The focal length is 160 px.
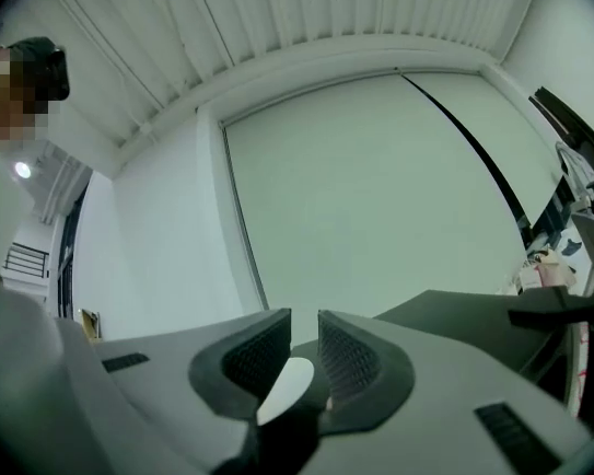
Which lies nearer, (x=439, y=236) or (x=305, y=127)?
(x=439, y=236)

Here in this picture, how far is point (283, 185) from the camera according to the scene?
2.839 ft

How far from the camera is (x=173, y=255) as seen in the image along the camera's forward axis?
71.8 cm

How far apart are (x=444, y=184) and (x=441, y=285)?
1.876ft

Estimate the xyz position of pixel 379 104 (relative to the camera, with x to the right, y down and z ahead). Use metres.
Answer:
(0.610, -0.983, 0.926)

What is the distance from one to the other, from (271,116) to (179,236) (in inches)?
40.49

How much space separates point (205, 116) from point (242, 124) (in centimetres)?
28.7

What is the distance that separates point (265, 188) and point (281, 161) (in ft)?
0.66

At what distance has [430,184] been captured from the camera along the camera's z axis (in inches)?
29.04

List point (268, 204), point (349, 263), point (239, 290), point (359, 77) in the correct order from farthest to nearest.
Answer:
point (359, 77), point (268, 204), point (349, 263), point (239, 290)

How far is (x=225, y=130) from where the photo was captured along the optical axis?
42.96 inches

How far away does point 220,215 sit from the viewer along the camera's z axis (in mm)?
691

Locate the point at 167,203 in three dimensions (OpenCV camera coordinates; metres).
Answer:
(-0.759, -0.190, 0.817)

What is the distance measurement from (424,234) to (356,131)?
73.4 centimetres

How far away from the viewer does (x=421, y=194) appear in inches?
28.86

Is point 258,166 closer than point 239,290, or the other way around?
point 239,290

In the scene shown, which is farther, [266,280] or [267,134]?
[267,134]

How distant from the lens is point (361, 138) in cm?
86.6

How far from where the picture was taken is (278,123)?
1.01 metres

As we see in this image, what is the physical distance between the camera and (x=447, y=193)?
0.71 meters

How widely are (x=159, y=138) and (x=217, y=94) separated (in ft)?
2.13

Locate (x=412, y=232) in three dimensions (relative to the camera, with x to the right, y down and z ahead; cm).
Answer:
(55.7, -1.7, 69.3)

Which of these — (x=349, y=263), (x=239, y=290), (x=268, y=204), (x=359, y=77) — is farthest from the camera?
(x=359, y=77)
